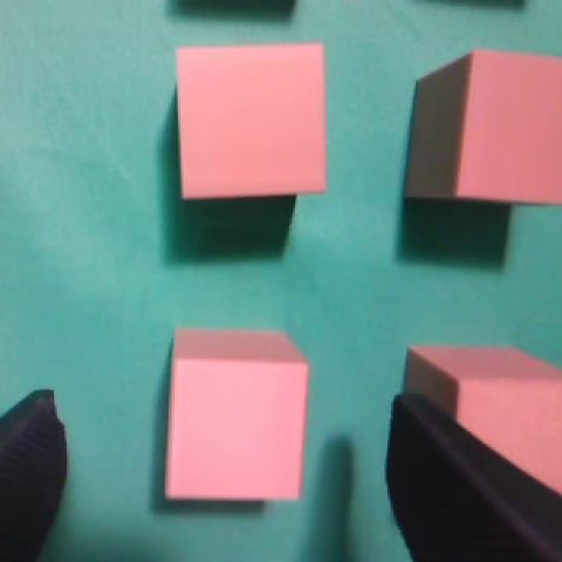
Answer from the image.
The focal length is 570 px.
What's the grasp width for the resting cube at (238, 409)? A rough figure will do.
Around 0.03 metres across.
